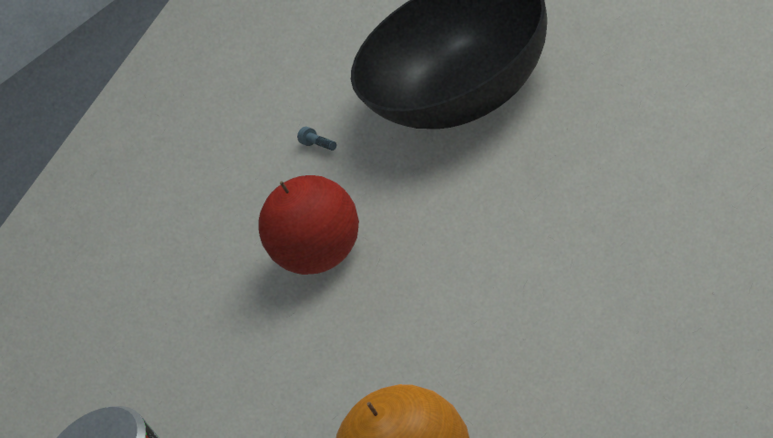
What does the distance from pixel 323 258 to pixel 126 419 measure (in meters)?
0.180

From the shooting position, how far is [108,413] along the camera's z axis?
3.396 feet

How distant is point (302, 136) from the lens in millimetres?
1225

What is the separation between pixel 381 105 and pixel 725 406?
16.96 inches

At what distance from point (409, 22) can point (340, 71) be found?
99mm

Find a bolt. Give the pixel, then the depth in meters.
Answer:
(313, 138), 1.219 meters

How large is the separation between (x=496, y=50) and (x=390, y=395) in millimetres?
424

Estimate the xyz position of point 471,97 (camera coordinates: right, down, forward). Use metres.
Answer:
(0.063, -0.090, 1.096)

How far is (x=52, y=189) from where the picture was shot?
1.368m

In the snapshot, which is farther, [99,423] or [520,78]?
[520,78]

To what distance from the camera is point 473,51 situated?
1.219 m

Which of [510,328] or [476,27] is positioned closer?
[510,328]

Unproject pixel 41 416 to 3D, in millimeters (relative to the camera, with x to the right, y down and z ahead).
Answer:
(-263, 150, 1126)

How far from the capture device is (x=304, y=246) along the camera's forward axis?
106.1 centimetres

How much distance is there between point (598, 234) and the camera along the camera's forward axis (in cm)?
100.3

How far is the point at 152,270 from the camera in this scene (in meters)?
1.202

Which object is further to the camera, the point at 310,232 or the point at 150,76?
the point at 150,76

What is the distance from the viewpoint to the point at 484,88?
1.095m
